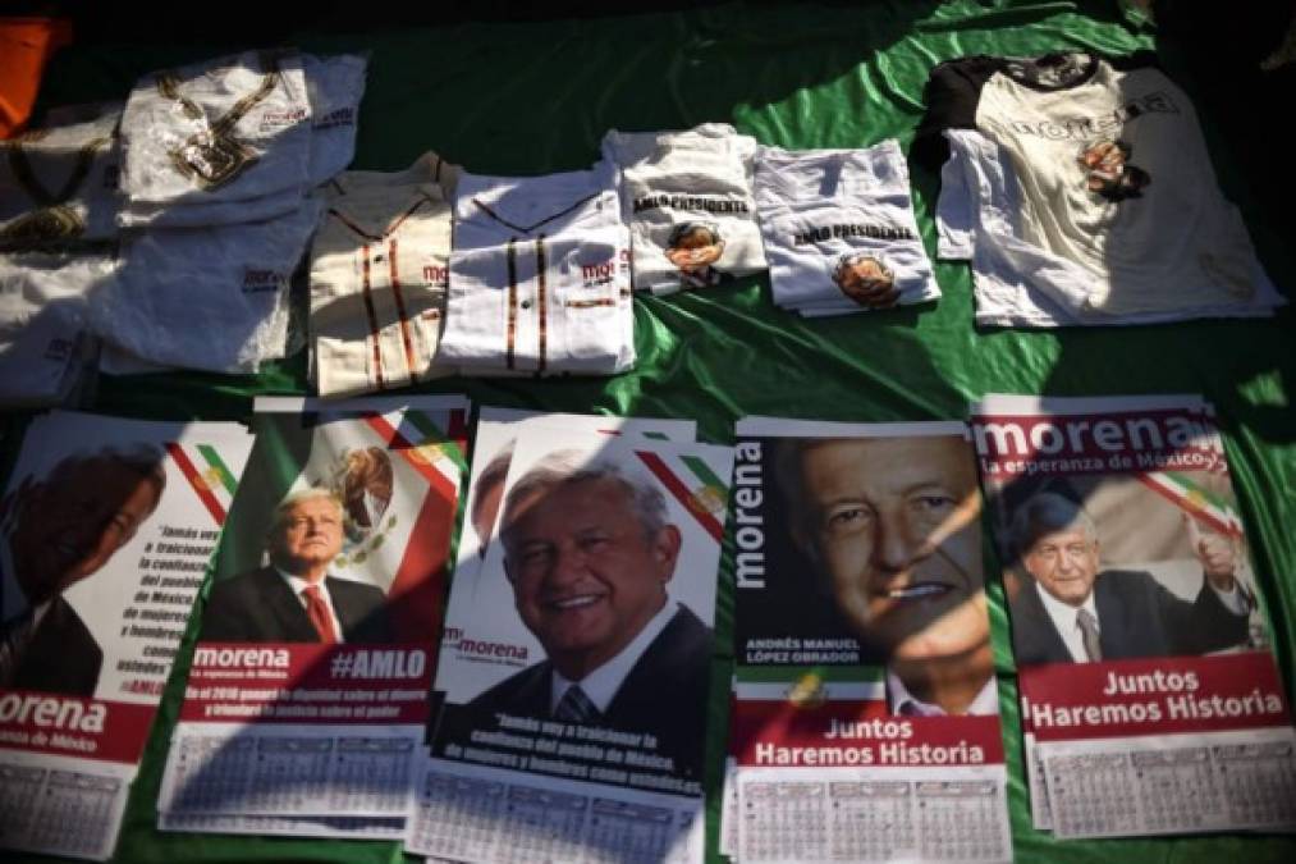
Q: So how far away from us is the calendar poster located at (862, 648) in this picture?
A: ~107.9 centimetres
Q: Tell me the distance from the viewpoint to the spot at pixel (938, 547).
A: ~112.1 centimetres
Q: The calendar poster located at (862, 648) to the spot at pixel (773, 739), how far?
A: ~12.5 centimetres
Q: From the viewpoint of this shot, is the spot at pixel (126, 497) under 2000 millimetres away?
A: Yes
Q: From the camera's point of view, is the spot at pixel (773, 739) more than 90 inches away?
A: No
